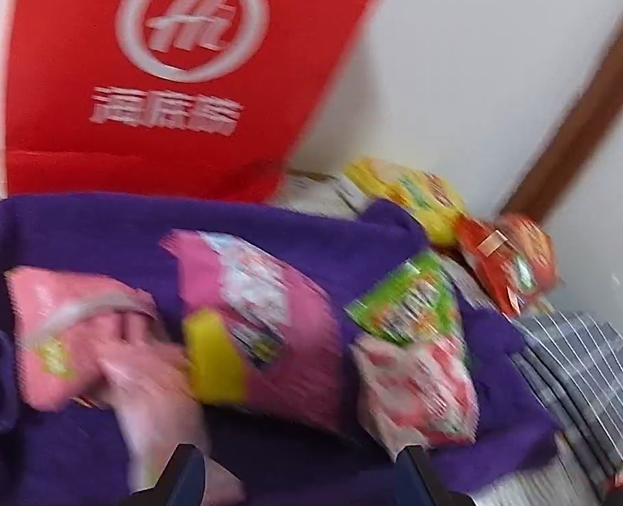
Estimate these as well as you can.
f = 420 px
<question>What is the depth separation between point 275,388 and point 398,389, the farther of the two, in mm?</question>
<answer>34</answer>
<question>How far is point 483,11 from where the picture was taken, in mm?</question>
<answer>407</answer>
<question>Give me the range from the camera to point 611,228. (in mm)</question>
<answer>540</answer>
